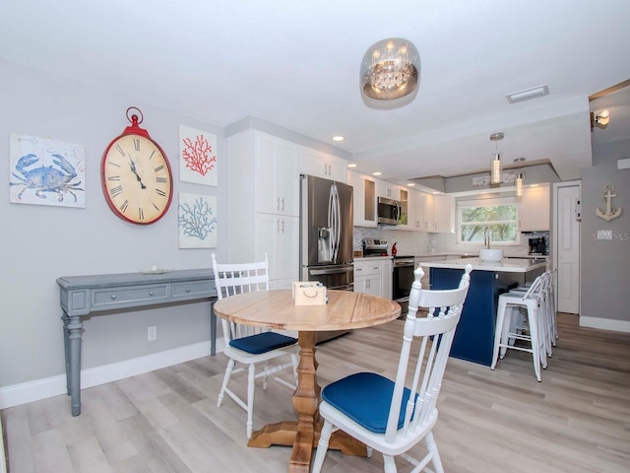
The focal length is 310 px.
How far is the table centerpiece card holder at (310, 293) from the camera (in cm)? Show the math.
Edge pixels: (292, 293), (326, 293)
Actual size ~ 18.3 cm
Size in the image = 326 - 292 = 34 px
Distance = focal length * actual size / size in the image = 310 * 18.3 / 34 = 166.9 cm
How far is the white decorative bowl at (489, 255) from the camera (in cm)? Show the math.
Edge pixels: (479, 255), (503, 255)
Actual size ~ 25.2 cm
Size in the image = 503 - 479 = 24 px
Distance = focal length * actual size / size in the image = 310 * 25.2 / 24 = 325.5 cm
